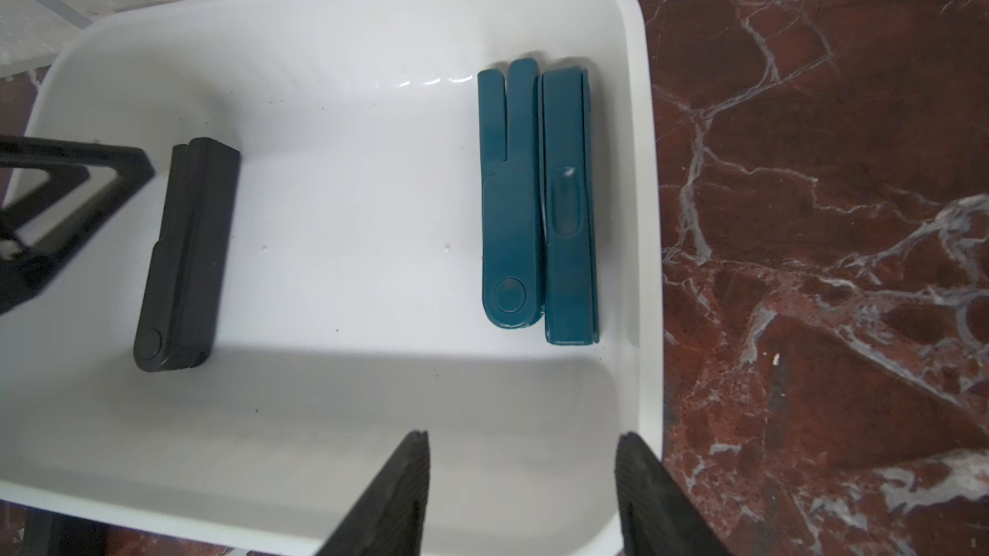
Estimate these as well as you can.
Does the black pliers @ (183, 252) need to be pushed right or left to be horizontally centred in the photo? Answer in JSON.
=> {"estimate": "right"}
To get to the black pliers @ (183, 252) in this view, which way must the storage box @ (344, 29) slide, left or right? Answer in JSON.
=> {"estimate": "left"}
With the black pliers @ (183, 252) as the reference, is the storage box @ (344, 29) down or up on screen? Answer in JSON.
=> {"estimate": "up"}
